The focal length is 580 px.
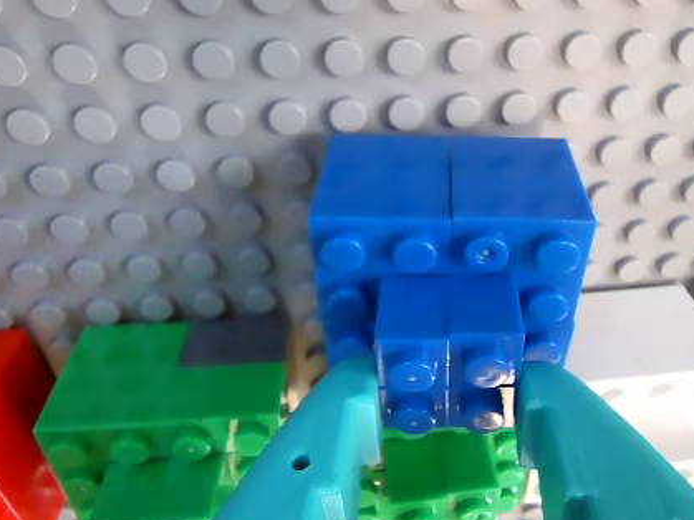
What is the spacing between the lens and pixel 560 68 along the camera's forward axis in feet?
0.233

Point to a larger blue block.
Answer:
(441, 226)

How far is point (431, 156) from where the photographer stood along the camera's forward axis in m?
0.068

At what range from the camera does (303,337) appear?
0.098 meters

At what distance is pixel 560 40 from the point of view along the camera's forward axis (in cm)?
6.9

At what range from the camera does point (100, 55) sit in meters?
0.070

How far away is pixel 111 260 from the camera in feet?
0.286

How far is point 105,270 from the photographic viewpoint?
8.8 centimetres

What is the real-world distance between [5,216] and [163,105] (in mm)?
27

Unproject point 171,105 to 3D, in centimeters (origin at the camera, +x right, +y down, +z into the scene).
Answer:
(-2.1, -1.9, 7.3)

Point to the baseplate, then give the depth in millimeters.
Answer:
(133, 28), 68 millimeters

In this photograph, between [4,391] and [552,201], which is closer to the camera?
[552,201]

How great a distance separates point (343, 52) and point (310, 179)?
0.73 inches

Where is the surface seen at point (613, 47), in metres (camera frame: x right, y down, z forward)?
(0.034, -0.027, 0.069)

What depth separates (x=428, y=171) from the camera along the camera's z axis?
0.065 metres

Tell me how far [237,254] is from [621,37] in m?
0.060

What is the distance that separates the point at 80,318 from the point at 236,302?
0.89 inches

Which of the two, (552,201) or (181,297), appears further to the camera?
(181,297)

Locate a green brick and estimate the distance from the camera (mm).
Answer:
[158,449], 82 mm
